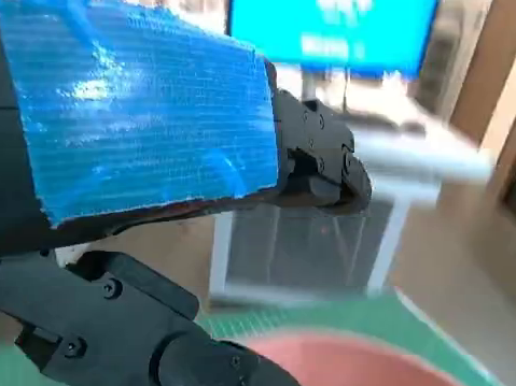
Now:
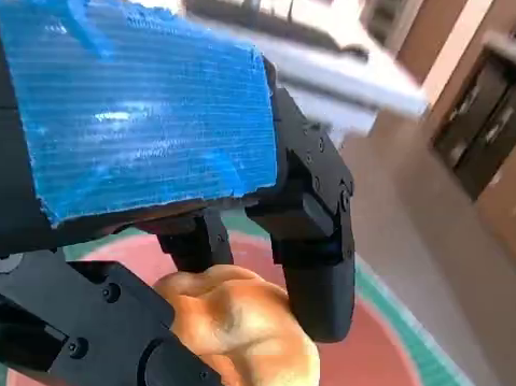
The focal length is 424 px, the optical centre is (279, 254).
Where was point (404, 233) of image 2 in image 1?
[486, 297]
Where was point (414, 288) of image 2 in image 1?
[507, 357]
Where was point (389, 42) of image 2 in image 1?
[439, 112]
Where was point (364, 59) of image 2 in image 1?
[421, 134]
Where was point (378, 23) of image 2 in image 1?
[426, 95]
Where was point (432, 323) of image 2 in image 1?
out of view
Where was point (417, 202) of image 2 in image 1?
[495, 263]
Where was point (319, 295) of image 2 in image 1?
moved
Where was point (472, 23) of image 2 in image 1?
out of view
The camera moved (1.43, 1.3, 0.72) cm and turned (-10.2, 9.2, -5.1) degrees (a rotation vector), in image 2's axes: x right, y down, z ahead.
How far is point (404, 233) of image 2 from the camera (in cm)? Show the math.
In image 1: (486, 297)
Lens distortion: small
Corrected for the turn = (486, 297) rotated by (10.2, -9.2, 5.1) degrees = (405, 235)
Disparity in y = 235 - 233 = 2 px, too small to triangulate
Depth by eye ≈ 202.6 cm
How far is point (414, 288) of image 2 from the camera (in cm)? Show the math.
In image 1: (507, 357)
Lens distortion: small
Corrected for the turn = (507, 357) rotated by (10.2, -9.2, 5.1) degrees = (415, 290)
Disparity in y = 290 - 288 = 2 px, too small to triangulate
Depth by eye ≈ 170.5 cm
